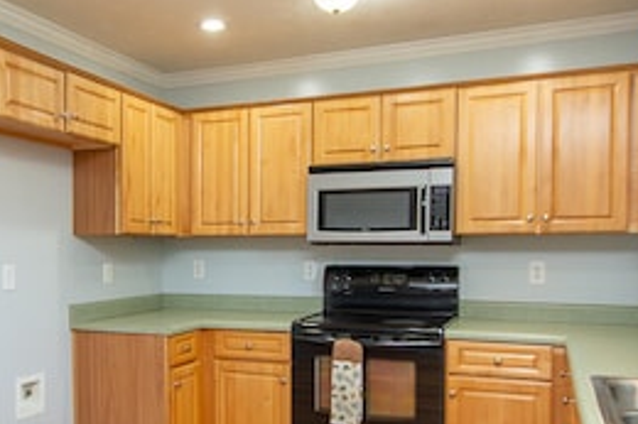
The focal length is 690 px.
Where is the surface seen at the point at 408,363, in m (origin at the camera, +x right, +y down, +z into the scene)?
(0.41, 0.74, 3.44)

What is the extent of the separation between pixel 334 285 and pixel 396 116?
3.37ft

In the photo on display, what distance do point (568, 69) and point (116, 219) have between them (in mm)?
2411

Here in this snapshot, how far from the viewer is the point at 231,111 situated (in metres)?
4.13

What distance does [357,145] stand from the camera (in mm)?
3922

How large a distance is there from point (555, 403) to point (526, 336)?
318 millimetres

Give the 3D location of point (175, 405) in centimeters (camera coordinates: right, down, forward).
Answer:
(-75, 101, 346)

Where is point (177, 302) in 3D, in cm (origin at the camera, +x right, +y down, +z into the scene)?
(-96, 61, 452)

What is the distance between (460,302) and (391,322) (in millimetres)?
483

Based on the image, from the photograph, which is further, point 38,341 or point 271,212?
point 271,212

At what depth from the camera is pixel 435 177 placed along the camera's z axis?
3.75 metres

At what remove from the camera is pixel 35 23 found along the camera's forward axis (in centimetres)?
335

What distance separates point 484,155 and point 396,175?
1.44 ft

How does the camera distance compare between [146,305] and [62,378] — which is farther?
[146,305]

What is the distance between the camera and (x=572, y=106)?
3.67m

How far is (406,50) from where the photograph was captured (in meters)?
4.16

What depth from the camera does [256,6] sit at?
339cm

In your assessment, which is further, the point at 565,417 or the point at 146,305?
the point at 146,305

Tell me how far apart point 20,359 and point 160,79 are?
7.08ft

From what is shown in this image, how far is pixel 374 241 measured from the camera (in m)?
3.81

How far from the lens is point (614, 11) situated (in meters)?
3.80
